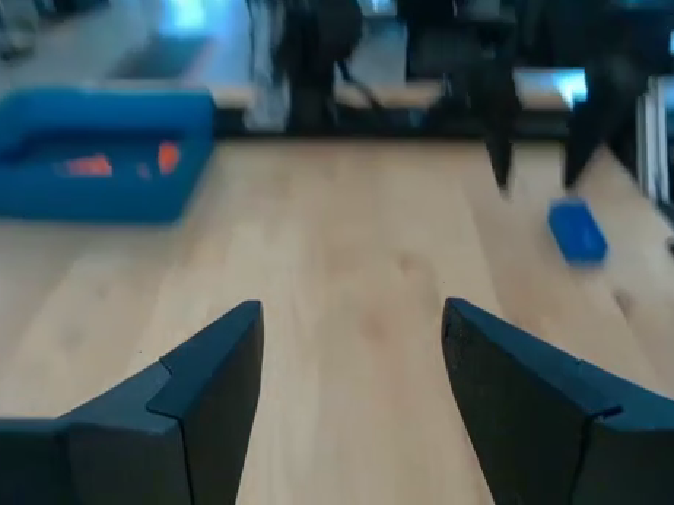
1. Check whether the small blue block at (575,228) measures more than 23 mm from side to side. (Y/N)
Y
